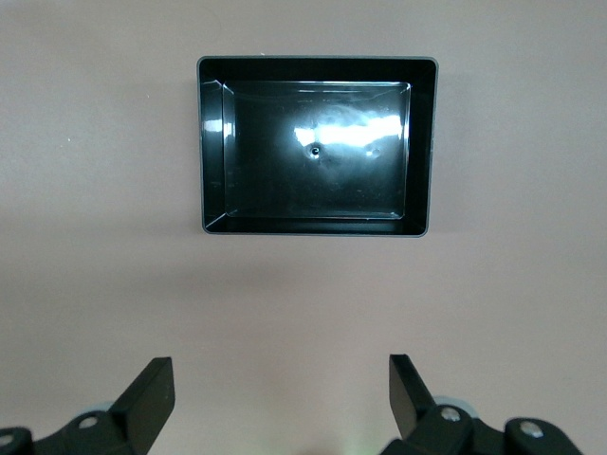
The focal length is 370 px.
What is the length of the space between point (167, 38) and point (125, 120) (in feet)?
0.488

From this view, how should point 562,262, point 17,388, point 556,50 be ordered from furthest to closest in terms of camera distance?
point 17,388 → point 562,262 → point 556,50

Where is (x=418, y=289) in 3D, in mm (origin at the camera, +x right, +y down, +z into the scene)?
(195, 105, 634)

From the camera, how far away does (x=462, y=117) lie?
58.5cm

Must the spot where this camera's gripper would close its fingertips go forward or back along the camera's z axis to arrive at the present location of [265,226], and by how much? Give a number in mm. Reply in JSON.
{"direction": "forward", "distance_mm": 417}

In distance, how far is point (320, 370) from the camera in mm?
665

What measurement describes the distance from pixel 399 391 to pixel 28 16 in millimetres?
762

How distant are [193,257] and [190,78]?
298 millimetres

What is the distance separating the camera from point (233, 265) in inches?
25.19

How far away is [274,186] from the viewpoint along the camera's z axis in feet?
2.020

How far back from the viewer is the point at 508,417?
0.668m

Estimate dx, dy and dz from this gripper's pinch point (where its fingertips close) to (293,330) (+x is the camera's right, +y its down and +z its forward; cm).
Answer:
(-1.1, 12.1, 49.1)

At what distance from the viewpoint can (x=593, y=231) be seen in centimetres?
60.5

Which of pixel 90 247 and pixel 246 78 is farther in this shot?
pixel 90 247

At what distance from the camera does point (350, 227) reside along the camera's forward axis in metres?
0.580

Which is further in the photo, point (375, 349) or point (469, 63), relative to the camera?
point (375, 349)

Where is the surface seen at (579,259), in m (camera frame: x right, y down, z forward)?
(0.461, 0.051, 0.614)

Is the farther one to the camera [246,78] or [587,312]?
[587,312]

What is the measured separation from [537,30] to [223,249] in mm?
608

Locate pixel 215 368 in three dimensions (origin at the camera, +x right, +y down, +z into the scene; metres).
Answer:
(-0.166, 0.256, 0.673)

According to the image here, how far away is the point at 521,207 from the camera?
0.604 m

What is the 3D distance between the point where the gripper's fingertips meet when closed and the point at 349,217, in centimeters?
47.0

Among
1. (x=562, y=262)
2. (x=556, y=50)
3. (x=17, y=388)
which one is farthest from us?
(x=17, y=388)

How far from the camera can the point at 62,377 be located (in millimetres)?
687

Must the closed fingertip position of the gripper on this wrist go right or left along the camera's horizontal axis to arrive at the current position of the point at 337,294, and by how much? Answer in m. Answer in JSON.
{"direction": "right", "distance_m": 0.065}

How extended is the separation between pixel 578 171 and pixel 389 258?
33.4cm

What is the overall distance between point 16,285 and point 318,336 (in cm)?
55.2
